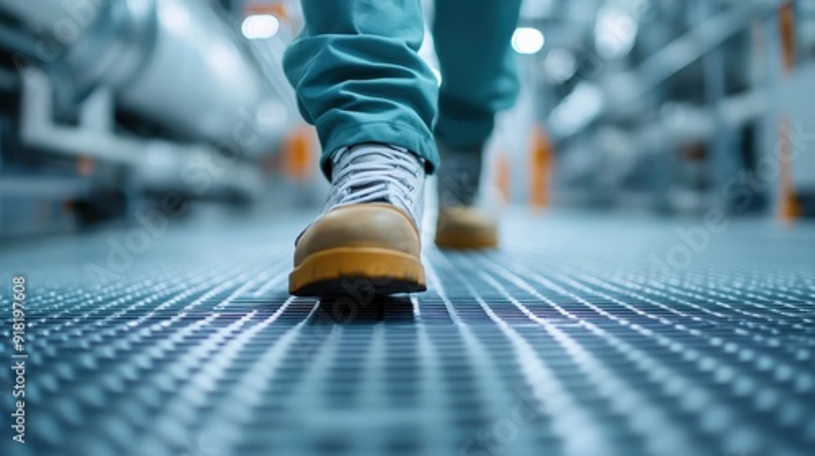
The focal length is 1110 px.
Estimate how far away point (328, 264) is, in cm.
91.4
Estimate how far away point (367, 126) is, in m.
0.99
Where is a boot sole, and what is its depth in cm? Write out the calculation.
Location: (357, 274)
Edges: (289, 276), (422, 271)
Span in pixels = sqrt((422 - 289)^2 + (276 - 271)^2) = 133 px
Actual span ≈ 11.0 cm
Depth = focal length * actual span / span in pixels = 1110 * 11.0 / 133 = 91.8 cm
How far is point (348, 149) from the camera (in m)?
1.00
